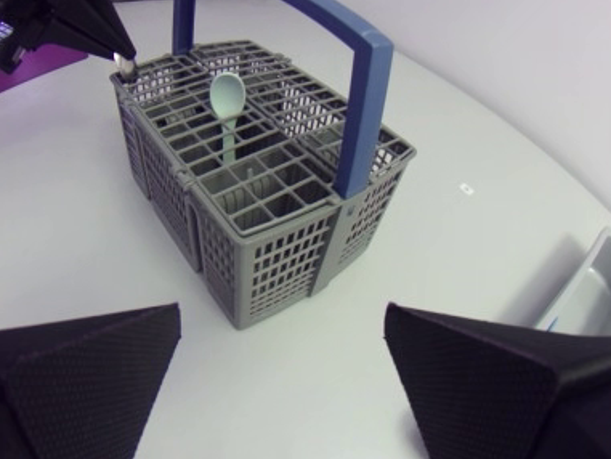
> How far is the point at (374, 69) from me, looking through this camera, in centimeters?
Approximately 14.7 centimeters.
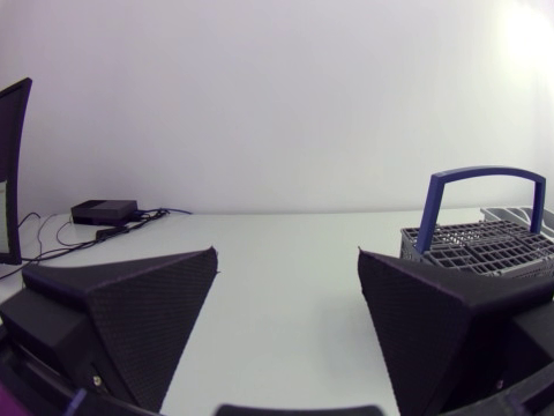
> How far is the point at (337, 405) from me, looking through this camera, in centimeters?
Approximately 20.1 centimeters.
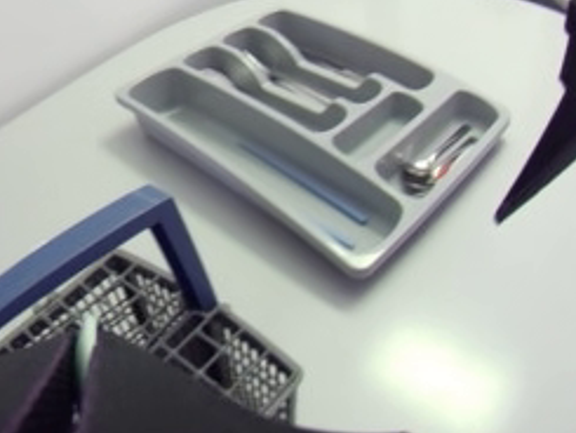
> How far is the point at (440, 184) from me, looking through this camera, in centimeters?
Approximately 47.4 centimeters.
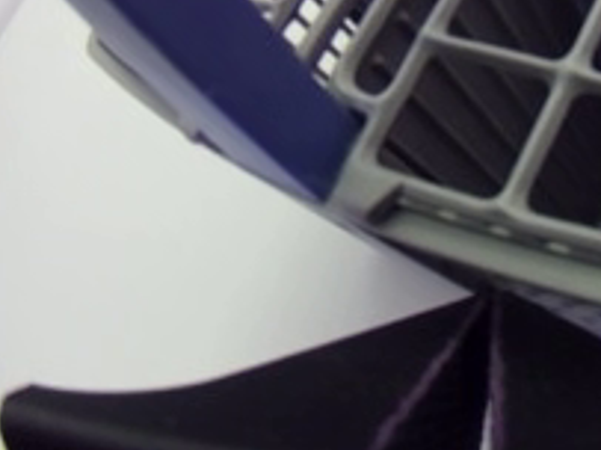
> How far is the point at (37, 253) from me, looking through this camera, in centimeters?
Approximately 35.6 centimeters.
